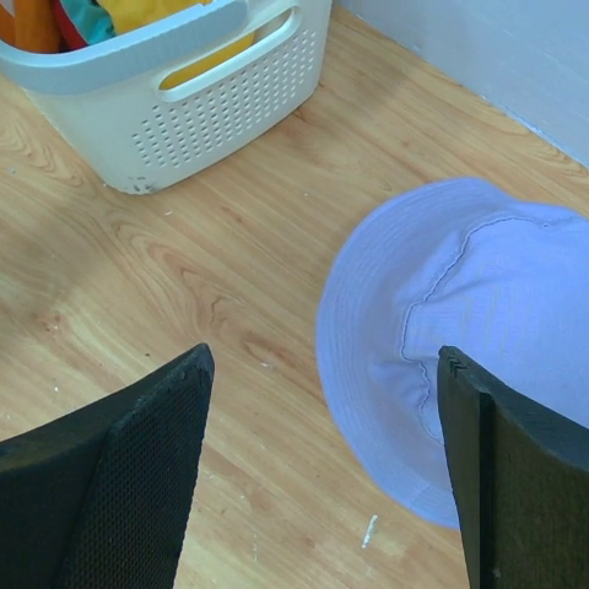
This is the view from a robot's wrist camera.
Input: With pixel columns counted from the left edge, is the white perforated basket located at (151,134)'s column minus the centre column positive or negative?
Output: Negative.
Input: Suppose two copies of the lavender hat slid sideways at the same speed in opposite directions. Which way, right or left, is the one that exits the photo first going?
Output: Right.
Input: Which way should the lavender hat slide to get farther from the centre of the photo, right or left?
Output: Right.
